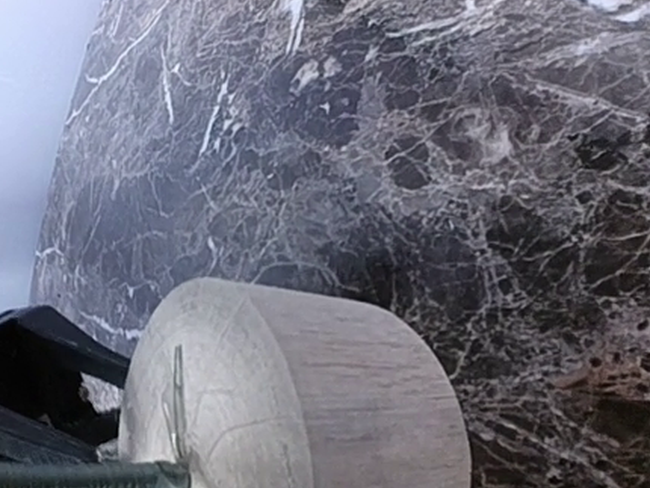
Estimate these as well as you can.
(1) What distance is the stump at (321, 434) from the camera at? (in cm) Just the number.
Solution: 8.8
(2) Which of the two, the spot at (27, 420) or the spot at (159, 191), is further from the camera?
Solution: spot at (159, 191)
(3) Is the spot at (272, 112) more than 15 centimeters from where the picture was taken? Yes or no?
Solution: yes
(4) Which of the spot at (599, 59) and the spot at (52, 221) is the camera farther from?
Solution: spot at (52, 221)
